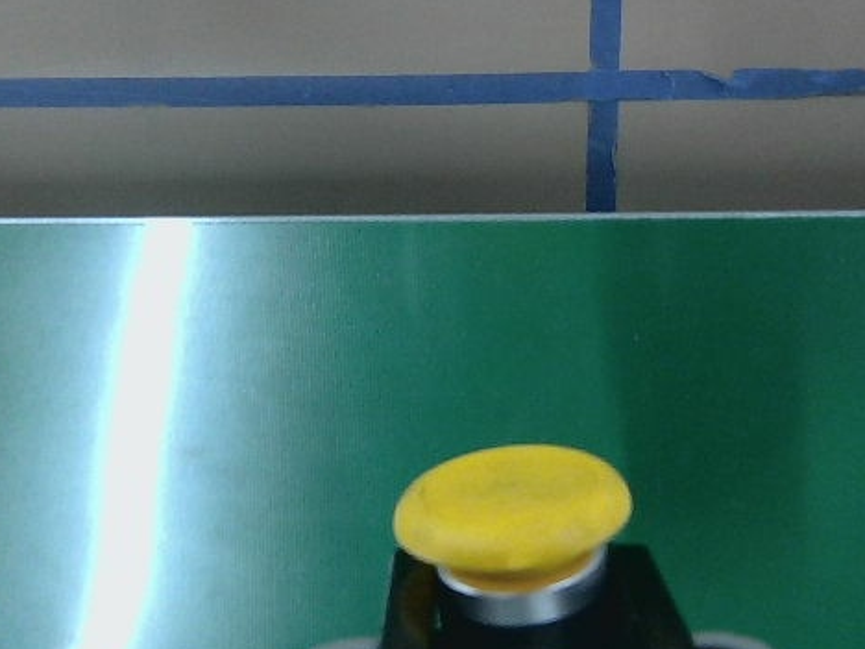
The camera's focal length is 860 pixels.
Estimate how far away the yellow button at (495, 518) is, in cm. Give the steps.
True span ≈ 4.0 cm
Edge pixels: (394, 518), (627, 518)
Span in pixels = 627 - 394 = 233 px
Depth = focal length * true span / span in pixels = 860 * 4.0 / 233 = 14.8 cm
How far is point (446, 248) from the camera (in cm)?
22.4
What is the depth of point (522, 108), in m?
0.288
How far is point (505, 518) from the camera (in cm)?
14.3
